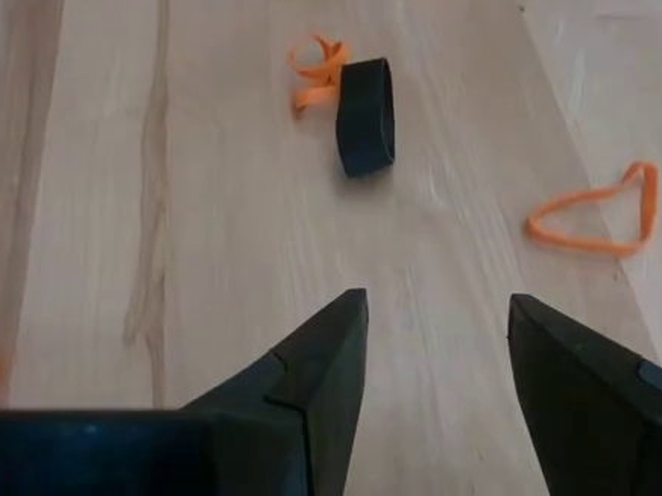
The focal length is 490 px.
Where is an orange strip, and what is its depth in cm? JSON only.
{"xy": [550, 237], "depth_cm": 21.3}
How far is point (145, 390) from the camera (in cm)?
16.6
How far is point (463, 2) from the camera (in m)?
0.276
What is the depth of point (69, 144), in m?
0.201
